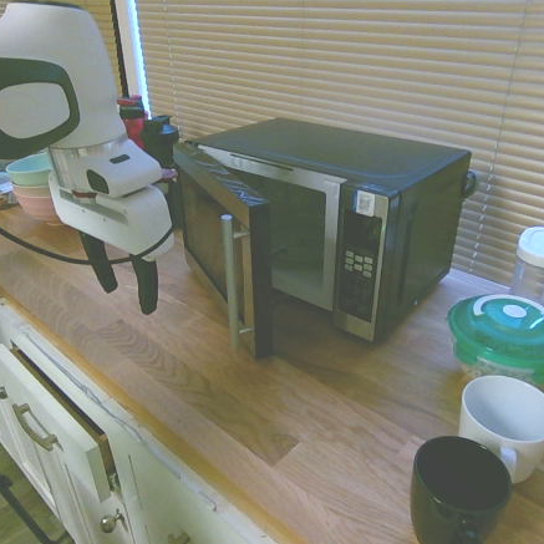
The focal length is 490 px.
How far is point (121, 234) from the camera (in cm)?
56.1
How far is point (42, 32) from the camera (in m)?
0.449
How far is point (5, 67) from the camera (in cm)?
41.6
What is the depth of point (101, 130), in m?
0.515
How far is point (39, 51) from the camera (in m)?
0.447
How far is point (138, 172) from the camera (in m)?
0.516
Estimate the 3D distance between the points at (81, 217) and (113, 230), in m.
0.067
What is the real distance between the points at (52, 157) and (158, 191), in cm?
11.5
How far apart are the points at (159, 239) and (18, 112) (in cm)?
17.9
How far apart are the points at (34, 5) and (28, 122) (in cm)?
11.0
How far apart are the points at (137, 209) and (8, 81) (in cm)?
15.8
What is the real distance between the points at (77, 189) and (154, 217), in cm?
9.9
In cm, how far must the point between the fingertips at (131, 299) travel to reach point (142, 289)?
6.8
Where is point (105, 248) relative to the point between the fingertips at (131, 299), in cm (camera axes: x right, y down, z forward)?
-3.2, -6.8, -0.9
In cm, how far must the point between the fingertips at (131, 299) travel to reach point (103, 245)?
7.9
